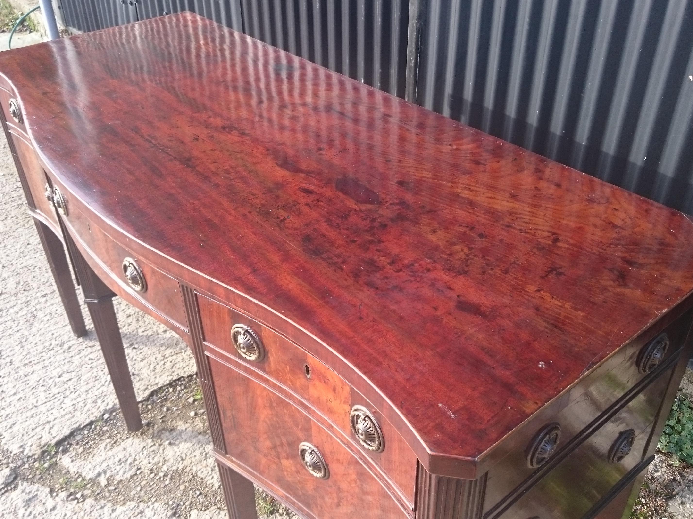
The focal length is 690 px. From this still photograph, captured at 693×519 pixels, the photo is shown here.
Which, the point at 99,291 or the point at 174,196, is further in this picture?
the point at 99,291

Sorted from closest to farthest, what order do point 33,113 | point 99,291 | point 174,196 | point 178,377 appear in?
point 174,196
point 33,113
point 99,291
point 178,377

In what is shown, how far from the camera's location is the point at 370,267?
3.26 feet

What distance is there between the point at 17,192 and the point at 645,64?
2668 mm

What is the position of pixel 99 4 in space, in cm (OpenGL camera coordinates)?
(-139, 144, -392)

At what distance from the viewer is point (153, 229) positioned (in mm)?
1106

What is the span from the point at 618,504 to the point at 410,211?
29.0 inches

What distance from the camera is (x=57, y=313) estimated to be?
240 cm

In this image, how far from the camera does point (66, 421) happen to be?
1976mm

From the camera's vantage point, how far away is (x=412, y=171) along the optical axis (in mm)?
1232

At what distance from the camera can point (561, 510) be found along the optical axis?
1083mm

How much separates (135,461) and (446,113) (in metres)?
1.29

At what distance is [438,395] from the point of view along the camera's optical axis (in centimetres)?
78

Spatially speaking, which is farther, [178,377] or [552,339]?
[178,377]

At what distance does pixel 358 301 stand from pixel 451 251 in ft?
0.60

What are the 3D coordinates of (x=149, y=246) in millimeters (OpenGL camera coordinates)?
(-302, 19, -1065)

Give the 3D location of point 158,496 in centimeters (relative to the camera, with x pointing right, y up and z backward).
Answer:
(-48, -60, -176)

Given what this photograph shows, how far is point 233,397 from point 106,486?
32.6 inches

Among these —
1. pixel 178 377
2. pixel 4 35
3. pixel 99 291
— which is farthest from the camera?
pixel 4 35

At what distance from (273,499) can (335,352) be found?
1.02 metres

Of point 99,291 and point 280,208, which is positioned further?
point 99,291

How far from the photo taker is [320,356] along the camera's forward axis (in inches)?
34.8

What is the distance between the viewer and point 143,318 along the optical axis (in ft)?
7.79
